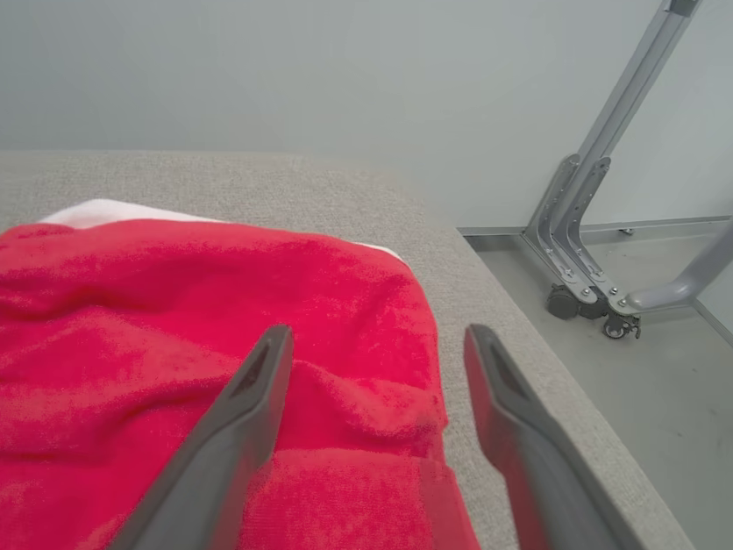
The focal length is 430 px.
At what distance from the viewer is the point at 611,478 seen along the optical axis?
159 mm

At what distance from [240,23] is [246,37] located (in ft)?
0.050

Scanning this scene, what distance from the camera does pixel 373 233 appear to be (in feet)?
0.782

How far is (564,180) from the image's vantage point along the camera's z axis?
0.773 metres

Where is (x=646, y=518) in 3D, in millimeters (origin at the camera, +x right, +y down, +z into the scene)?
(101, 88, 148)

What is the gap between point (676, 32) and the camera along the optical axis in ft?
1.985

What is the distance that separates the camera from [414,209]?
273 mm

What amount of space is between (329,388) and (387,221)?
15.0 cm

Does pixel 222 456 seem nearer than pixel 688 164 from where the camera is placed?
Yes

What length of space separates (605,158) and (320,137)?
489 millimetres

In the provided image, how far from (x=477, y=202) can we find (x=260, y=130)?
0.405 metres

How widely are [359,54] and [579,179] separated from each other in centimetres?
44.4

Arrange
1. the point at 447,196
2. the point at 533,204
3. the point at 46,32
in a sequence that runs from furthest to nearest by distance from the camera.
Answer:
the point at 533,204 > the point at 447,196 > the point at 46,32

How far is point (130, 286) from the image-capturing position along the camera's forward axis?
121 mm

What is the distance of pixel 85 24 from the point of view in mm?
445

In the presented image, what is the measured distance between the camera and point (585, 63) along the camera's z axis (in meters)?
0.644

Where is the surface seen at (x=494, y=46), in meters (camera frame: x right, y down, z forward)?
(0.171, -0.307, 0.591)

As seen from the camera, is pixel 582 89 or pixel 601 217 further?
pixel 601 217

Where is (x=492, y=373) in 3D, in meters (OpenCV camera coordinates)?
(0.026, 0.020, 0.087)

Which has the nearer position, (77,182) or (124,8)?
(77,182)

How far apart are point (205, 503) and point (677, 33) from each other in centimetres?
80.6

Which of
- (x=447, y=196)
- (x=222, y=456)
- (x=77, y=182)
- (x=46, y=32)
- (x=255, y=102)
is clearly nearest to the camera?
(x=222, y=456)

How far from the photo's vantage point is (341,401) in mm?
115
